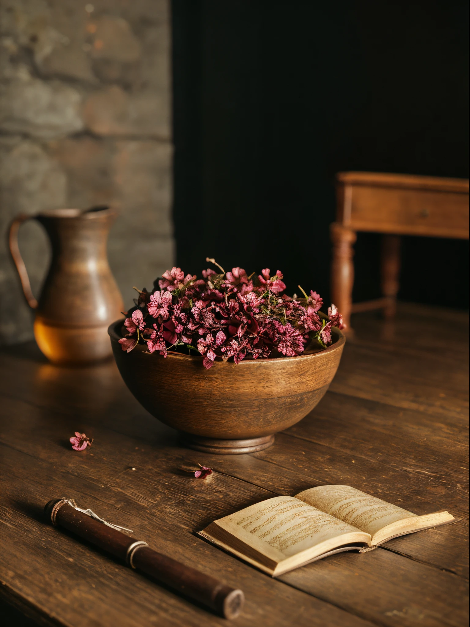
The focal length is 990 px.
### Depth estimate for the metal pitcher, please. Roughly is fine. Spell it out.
One hundred thirty-six centimetres

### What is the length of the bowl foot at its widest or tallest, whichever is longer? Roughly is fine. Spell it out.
Nine centimetres

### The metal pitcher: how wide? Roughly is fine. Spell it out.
Thirteen centimetres

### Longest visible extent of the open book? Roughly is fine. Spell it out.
Twenty-two centimetres

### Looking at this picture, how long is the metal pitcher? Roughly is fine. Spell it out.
Twenty-one centimetres

